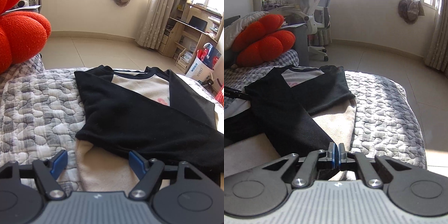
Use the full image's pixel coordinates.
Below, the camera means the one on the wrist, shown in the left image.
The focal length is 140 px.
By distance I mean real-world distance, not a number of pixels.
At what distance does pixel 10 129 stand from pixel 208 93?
0.57m

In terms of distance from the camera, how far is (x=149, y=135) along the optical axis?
0.18 metres

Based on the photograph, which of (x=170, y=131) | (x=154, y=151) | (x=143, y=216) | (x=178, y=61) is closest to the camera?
(x=143, y=216)

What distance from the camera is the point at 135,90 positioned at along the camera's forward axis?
0.27 meters

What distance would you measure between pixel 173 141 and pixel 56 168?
0.15 metres

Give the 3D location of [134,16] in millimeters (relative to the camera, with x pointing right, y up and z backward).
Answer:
(413, 1568, -1872)

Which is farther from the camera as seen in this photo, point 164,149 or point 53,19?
point 53,19

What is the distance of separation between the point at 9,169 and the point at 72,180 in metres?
0.07

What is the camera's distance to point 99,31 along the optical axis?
1.92 meters

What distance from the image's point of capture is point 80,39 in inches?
69.15

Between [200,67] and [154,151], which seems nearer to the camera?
[154,151]

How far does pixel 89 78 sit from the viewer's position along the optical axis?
24.5 cm

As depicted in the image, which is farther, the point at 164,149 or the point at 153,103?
the point at 153,103

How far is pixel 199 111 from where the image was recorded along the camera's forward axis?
11.03 inches

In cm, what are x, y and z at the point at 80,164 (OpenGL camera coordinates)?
(-3.4, -5.6, -14.0)

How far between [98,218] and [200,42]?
2.10 meters

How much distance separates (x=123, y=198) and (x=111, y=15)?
230.6 centimetres

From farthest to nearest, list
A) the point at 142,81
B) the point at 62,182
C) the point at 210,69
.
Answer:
the point at 210,69, the point at 142,81, the point at 62,182

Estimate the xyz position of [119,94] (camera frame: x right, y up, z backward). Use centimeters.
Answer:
(1.3, 3.0, -22.9)

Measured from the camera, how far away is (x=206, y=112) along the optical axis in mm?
287

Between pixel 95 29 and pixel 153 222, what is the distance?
2.28 meters

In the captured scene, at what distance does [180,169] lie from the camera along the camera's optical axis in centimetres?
8.0

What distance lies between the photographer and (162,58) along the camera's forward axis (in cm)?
203.3
